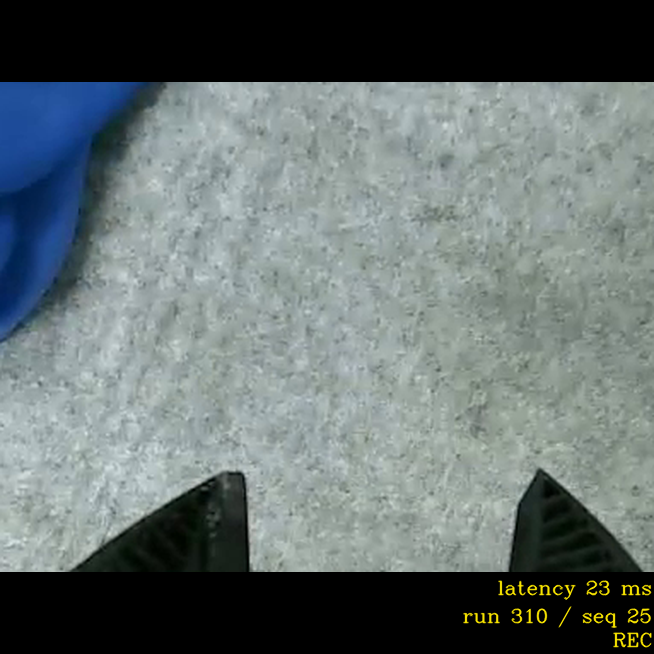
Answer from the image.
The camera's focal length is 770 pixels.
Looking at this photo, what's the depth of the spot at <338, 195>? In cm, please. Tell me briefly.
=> It's 19.7 cm away.
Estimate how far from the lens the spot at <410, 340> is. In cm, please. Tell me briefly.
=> Roughly 20.6 cm.
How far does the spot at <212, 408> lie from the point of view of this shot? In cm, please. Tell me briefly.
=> Its depth is about 20.5 cm.
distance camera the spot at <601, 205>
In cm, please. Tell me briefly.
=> Maybe 20.4 cm.
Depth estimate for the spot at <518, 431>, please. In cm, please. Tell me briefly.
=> About 21.2 cm.
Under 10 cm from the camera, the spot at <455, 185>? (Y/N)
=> N.
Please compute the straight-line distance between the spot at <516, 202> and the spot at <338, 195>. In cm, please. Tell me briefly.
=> Straight line: 4.5 cm.
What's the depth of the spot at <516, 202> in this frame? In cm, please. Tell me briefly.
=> 20.2 cm, roughly.
